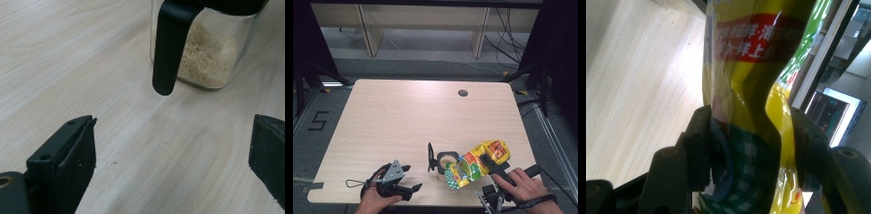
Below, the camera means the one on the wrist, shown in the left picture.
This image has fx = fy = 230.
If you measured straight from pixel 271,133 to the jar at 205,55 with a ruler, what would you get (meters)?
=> That's roughly 0.090 m.
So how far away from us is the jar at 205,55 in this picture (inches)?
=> 6.2 in or so.
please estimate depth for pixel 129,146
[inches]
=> Around 5.9 in.
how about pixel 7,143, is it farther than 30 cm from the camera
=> no
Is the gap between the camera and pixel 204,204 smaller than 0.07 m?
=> no
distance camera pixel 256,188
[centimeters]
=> It's 13.2 cm away.
